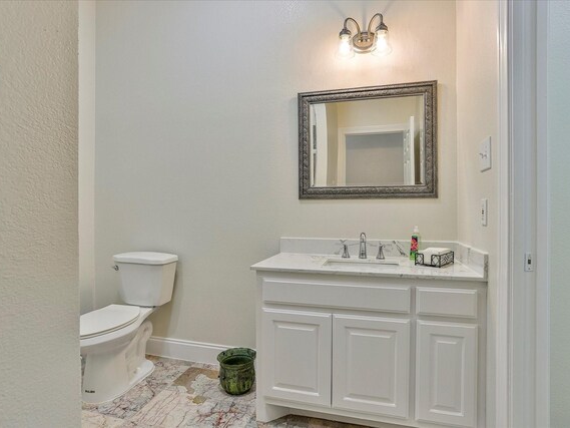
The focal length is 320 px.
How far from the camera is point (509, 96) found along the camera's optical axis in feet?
3.70

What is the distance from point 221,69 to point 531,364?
2.30m

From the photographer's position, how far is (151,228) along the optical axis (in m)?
2.42

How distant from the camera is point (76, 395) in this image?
1.79ft

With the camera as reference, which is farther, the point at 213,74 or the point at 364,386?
the point at 213,74

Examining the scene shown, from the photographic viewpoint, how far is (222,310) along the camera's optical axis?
228cm

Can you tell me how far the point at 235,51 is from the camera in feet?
7.31

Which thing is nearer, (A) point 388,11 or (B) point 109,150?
(A) point 388,11

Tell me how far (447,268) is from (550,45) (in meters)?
1.04

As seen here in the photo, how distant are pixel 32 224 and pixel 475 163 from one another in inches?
66.2

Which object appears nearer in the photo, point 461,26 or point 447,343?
point 447,343

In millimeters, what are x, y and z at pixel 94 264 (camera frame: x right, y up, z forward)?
(-1484, -392, 2560)

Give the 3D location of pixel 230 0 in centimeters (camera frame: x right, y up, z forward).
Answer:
(-37, 146, 222)

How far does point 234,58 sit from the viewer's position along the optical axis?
2.23 meters

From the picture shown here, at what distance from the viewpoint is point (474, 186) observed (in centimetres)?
156

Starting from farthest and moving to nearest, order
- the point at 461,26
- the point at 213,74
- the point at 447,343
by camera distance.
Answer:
the point at 213,74 > the point at 461,26 > the point at 447,343

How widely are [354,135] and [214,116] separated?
0.97 metres

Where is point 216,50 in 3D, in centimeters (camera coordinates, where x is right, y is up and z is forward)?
(-47, 114, 227)

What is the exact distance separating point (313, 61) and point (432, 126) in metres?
0.85

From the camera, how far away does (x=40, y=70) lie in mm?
487

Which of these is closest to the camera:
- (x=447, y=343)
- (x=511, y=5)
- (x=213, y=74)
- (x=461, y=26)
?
(x=511, y=5)

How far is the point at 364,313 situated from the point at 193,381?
1233mm

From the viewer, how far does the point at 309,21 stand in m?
2.08
